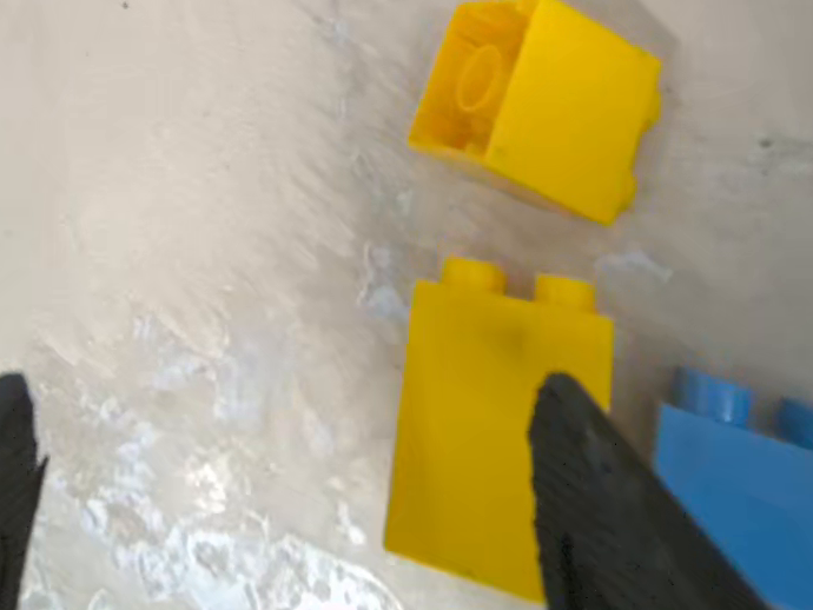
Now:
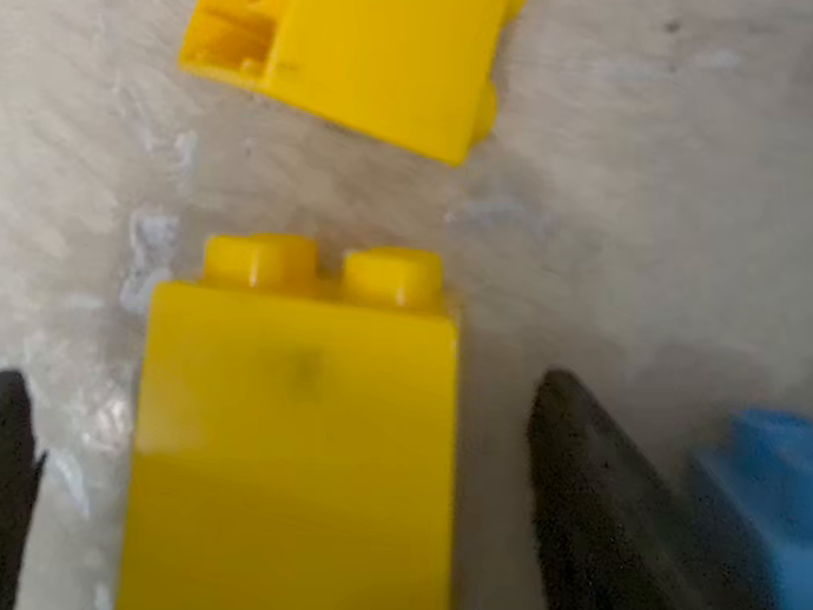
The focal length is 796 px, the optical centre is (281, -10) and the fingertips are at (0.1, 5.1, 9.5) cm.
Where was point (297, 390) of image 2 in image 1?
[509, 351]
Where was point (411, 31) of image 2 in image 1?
[580, 134]
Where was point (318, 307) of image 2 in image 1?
[524, 303]
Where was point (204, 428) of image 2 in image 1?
[448, 373]
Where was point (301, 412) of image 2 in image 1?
[512, 367]
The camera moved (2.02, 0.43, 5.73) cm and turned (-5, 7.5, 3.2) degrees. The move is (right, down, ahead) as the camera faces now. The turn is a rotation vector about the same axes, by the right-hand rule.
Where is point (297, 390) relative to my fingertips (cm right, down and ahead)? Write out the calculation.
In image 1: (509, 351)
Lens distortion: small, but non-square pixels can throw off triangulation
Estimated depth: about 7.9 cm
Right of the camera: about 0.2 cm
Down from the camera: about 3.7 cm
From the fingertips = (right, down, depth) - fingertips = (0.2, 3.7, 7.9) - (0.1, 5.1, 9.5) = (0.1, -1.4, -1.6) cm
Would the fingertips close on that exact spot? no
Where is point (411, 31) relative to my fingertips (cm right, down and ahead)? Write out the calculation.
In image 1: (580, 134)
Lens distortion: small
Without the rotation = (580, 134) rotated by (5, -7.5, -3.2) degrees = (469, 46)
Shift in x = 469 - 411 = 58 px
Pixels from centre = 469 - 281 = 188 px
Depth = (focal length * move right - pixels from centre * move ahead) / shift = (796 * 2.02 - 188 * 5.73) / 58 = (1607.92 - 1077.24) / 58 = 530.68 / 58 = 9.1 cm
Right of the camera = (x - centre x) * depth / focal length = (411 - 281) * 9.1 / 796 = 1.5 cm
Down from the camera = (y - centre y) * depth / focal length = (31 - (-10)) * 9.1 / 796 = 0.5 cm
From the fingertips = (right, down, depth) - fingertips = (1.5, 0.5, 9.1) - (0.1, 5.1, 9.5) = (1.4, -4.6, -0.4) cm
Would the fingertips close on that exact spot? no
